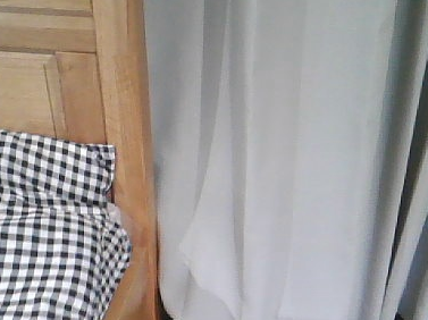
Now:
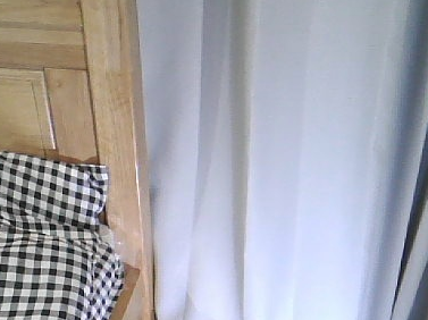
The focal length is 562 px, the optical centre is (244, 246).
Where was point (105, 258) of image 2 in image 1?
[112, 232]
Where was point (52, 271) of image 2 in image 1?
[65, 241]
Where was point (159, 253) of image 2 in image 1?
[163, 231]
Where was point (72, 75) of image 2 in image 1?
[81, 58]
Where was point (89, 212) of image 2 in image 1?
[97, 190]
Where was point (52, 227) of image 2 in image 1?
[63, 203]
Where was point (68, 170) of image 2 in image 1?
[78, 150]
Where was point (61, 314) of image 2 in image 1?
[74, 280]
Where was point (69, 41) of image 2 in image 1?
[80, 26]
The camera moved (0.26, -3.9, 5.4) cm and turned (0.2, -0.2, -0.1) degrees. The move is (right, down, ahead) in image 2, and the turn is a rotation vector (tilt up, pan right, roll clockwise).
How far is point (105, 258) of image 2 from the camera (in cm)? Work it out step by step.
Match in image 1: (112, 232)
Lens distortion: small
With the camera's turn undone = (112, 232) rotated by (-0.2, 0.2, 0.1) degrees = (114, 234)
Disparity in y = 234 - 258 = -24 px
Pixels from centre = 234 - 246 = -12 px
Depth = (focal length × move down - pixels from centre × move ahead) / disparity = (562 × (-3.9) - (-12) × 5.4) / (-24) = (-2191.8 - (-64.8)) / (-24) = -2127 / (-24) = 88.6 cm
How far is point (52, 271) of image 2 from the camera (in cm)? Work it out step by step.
Match in image 1: (65, 241)
Lens distortion: small
With the camera's turn undone = (65, 241) rotated by (-0.2, 0.2, 0.1) degrees = (67, 243)
Disparity in y = 243 - 271 = -28 px
Pixels from centre = 243 - 246 = -3 px
Depth = (focal length × move down - pixels from centre × move ahead) / disparity = (562 × (-3.9) - (-3) × 5.4) / (-28) = (-2191.8 - (-16.2)) / (-28) = -2175.6 / (-28) = 77.7 cm
